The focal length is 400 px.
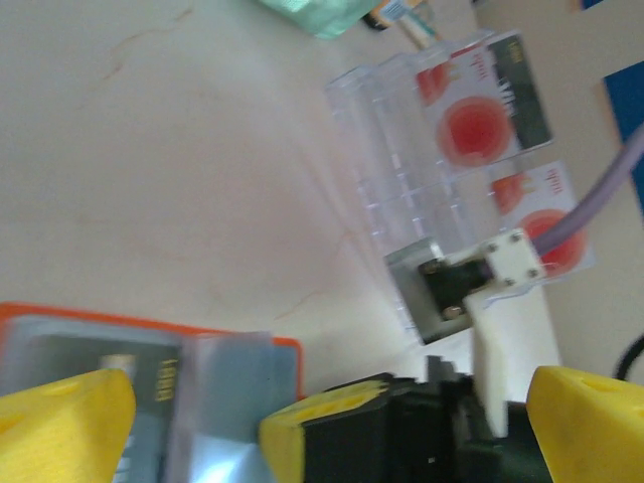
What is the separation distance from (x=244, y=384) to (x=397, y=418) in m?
0.073

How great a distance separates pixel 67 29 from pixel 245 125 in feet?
0.308

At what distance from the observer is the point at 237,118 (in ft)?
0.761

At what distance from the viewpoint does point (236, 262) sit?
20.9 cm

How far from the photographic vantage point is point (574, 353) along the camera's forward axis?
0.606 metres

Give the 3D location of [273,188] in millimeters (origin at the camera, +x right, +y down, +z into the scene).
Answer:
(-30, -31, 239)

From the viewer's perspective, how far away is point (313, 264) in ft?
0.819

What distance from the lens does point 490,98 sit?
29.6cm

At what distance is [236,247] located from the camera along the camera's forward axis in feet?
0.694

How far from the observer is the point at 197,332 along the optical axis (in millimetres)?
185

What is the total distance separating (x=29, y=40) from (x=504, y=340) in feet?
1.499

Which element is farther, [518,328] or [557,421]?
[518,328]

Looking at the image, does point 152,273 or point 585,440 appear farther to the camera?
point 152,273

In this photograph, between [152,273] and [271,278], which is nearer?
[152,273]

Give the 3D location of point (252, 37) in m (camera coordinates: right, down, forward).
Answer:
(-0.046, -0.131, 0.254)

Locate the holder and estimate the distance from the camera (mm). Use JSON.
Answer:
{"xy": [151, 332], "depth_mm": 170}

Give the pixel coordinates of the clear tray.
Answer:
[382,151]

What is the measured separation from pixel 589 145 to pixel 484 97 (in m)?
0.405

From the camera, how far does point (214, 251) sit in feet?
0.662
